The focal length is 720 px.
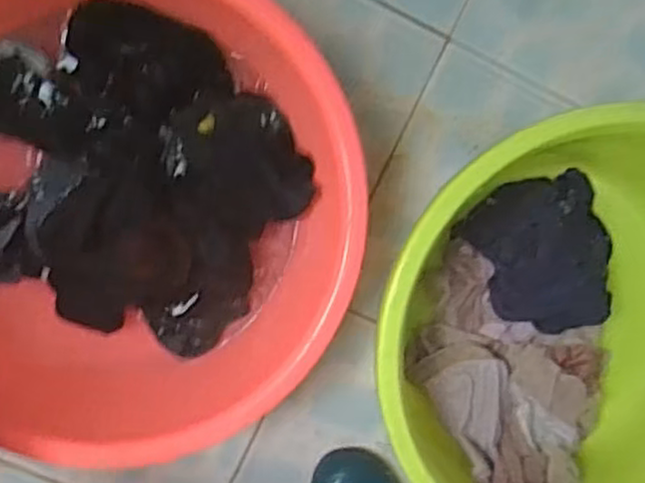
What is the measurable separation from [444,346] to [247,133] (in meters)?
0.27

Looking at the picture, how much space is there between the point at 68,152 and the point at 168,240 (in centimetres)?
10.8

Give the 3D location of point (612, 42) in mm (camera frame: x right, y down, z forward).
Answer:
(249, -175, 694)

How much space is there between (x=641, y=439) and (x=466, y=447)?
5.93 inches

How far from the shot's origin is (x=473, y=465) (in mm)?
628

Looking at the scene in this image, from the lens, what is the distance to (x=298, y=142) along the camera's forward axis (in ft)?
1.83

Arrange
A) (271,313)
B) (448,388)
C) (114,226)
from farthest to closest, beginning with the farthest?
(448,388), (271,313), (114,226)

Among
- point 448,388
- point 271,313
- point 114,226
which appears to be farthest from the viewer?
point 448,388

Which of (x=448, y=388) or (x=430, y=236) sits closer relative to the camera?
(x=430, y=236)

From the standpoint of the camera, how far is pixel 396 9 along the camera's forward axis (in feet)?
2.06

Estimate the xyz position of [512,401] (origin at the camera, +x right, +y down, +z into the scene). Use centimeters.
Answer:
(15.8, 13.9, 65.6)

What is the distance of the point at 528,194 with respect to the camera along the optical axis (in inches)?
25.60

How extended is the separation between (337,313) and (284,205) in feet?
0.30

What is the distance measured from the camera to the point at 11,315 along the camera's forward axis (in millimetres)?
550

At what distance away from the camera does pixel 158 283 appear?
531 millimetres

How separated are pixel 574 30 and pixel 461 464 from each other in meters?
0.39

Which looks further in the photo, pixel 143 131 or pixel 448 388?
pixel 448 388

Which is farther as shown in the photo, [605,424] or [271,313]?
[605,424]

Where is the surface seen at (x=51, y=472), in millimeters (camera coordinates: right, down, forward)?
(-239, 204, 602)

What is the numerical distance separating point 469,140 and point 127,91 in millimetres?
294

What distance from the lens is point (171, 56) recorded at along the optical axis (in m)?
0.53

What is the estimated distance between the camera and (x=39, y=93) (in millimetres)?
521

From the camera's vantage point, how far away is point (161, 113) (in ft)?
1.77
